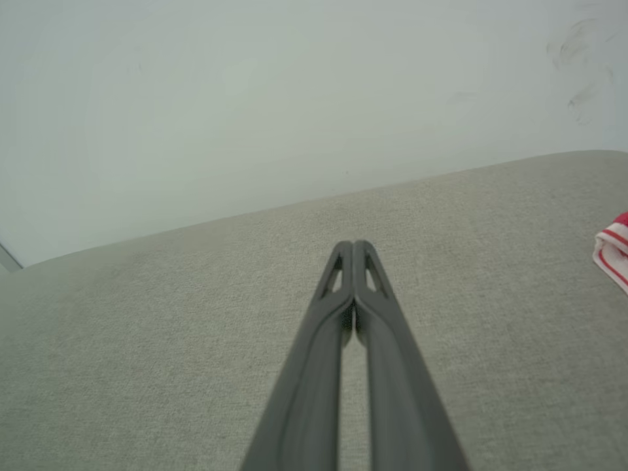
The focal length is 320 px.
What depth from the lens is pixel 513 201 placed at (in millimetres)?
328

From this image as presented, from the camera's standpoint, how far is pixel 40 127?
70.8 cm

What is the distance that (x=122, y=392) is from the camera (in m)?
0.27

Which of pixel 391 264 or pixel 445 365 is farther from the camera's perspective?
pixel 391 264

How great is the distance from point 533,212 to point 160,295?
404 mm

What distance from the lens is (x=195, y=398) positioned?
23.9 cm

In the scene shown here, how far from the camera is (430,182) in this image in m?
0.44

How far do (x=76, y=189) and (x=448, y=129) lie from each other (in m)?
0.83

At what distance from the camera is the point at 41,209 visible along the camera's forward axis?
2.737 ft

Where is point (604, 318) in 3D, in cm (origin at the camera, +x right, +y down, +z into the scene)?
(19.0, 5.5, 18.8)

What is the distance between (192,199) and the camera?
29.37 inches

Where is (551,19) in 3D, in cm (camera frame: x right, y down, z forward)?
(38.4, -35.3, 46.6)

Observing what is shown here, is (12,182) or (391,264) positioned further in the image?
(12,182)

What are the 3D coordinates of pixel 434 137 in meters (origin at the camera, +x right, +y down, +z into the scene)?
(0.231, -0.190, 0.595)

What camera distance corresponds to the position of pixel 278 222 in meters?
0.45

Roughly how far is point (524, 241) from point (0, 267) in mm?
1234

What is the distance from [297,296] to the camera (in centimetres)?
29.5

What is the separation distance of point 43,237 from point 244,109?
0.67 m

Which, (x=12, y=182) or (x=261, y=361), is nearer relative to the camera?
(x=261, y=361)

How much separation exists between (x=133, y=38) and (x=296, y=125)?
1.035 feet

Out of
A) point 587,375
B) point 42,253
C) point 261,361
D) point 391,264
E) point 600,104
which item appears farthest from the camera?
point 42,253

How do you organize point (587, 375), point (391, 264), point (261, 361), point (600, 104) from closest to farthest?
point (587, 375)
point (261, 361)
point (391, 264)
point (600, 104)

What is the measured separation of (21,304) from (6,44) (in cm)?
50.7
